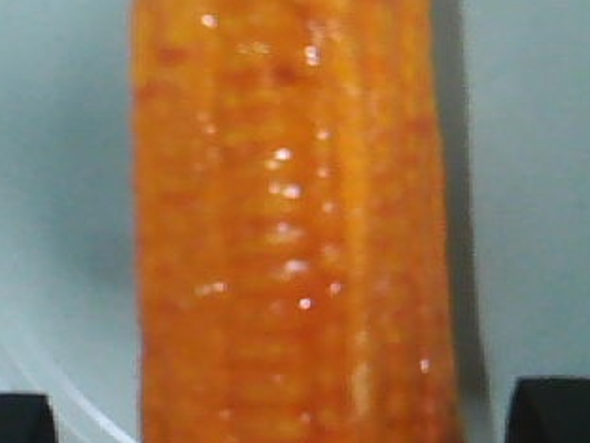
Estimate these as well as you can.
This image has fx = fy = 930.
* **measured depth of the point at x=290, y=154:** 11cm
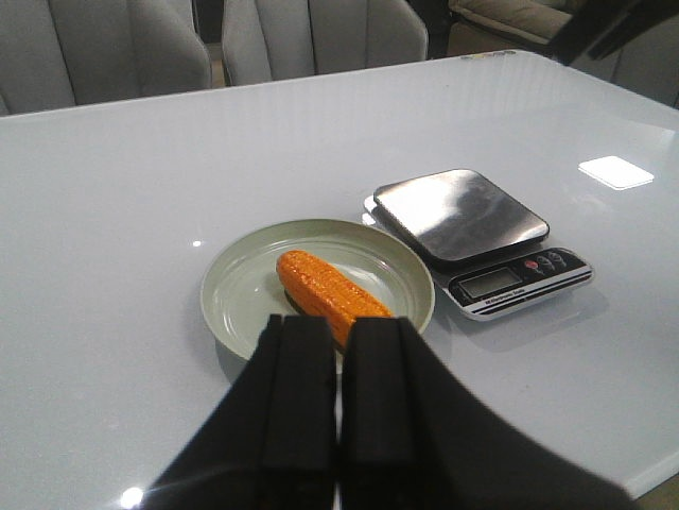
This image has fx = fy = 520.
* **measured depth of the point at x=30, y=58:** 98cm
